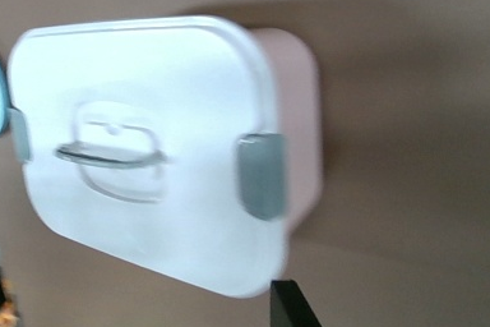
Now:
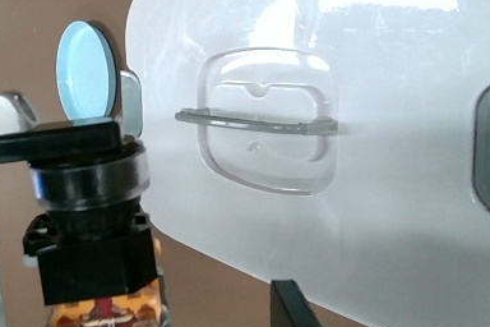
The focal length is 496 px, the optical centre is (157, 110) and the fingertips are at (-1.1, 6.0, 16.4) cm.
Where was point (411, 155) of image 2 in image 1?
[206, 178]
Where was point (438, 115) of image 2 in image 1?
[216, 154]
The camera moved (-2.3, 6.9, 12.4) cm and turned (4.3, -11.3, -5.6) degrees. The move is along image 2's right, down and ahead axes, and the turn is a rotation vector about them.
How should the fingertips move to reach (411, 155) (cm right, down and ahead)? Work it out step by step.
In image 1: (206, 178)
Lens distortion: small
Without the rotation = (206, 178) rotated by (-4.3, 11.3, 5.6) degrees = (300, 230)
Parallax in x = 300 - 411 = -111 px
Pixels from centre = 300 - 157 = 143 px
Depth = (focal length * move right - pixels from centre * move ahead) / parallax = (496 * (-2.3) - 143 * 12.4) / (-111) = (-1140.8 - 1773.2) / (-111) = -2914 / (-111) = 26.3 cm
Right of the camera: about 13.7 cm
Down from the camera: about 2.4 cm
From the fingertips = (right, down, depth) - fingertips = (13.7, 2.4, 26.3) - (-1.1, 6.0, 16.4) = (14.8, -3.6, 9.9) cm
Between the fingers? no
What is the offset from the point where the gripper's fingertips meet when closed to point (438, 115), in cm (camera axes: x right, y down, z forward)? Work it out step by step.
In image 1: (216, 154)
Lens distortion: small
Without the rotation = (216, 154) rotated by (-4.3, 11.3, 5.6) degrees = (313, 206)
Parallax in x = 313 - 438 = -125 px
Pixels from centre = 313 - 157 = 156 px
Depth = (focal length * move right - pixels from centre * move ahead) / parallax = (496 * (-2.3) - 156 * 12.4) / (-125) = (-1140.8 - 1934.4) / (-125) = -3075.2 / (-125) = 24.6 cm
Right of the camera: about 14.1 cm
Down from the camera: about 0.2 cm
From the fingertips = (right, down, depth) - fingertips = (14.1, 0.2, 24.6) - (-1.1, 6.0, 16.4) = (15.2, -5.8, 8.2) cm
Between the fingers? no
